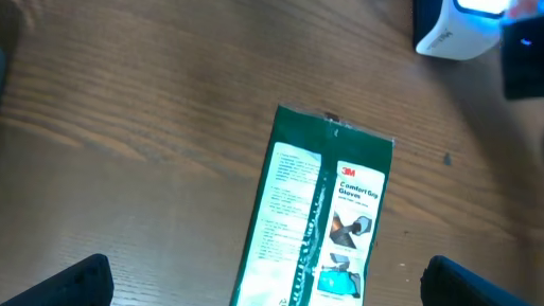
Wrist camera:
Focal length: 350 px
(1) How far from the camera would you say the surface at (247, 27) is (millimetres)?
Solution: The distance from the camera to the surface at (247, 27) is 381mm.
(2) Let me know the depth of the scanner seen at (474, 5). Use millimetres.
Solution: The camera is separated from the scanner seen at (474, 5) by 376mm.
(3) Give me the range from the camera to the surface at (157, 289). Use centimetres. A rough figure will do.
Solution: From the lens, the surface at (157, 289) is about 32cm away.
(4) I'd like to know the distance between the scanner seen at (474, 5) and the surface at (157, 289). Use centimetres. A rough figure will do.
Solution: Taking depth into account, the scanner seen at (474, 5) and the surface at (157, 289) are 44cm apart.
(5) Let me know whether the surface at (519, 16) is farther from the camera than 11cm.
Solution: yes
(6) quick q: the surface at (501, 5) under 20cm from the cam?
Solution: no
